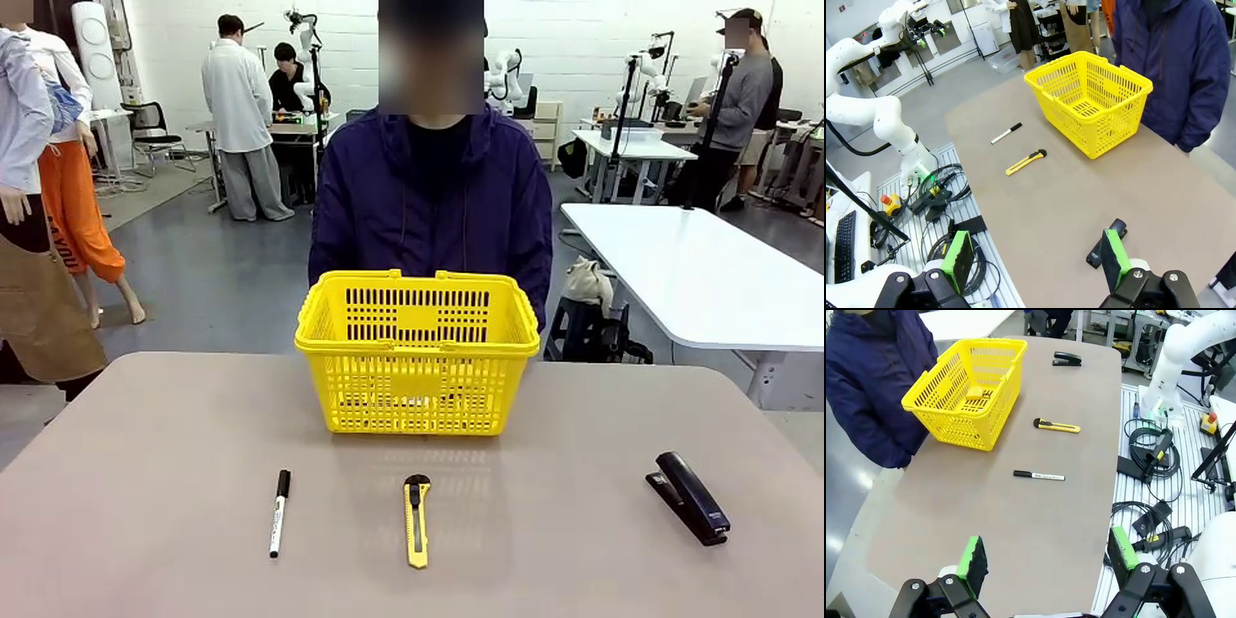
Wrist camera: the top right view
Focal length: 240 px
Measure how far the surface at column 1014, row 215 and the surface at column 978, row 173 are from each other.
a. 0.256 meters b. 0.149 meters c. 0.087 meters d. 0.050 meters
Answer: a
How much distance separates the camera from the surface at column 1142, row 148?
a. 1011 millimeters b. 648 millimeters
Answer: b
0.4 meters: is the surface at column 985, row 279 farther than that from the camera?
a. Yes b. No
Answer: a
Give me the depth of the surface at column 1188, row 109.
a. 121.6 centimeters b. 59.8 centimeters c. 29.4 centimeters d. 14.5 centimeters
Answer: b
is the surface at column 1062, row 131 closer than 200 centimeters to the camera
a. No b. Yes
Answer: b
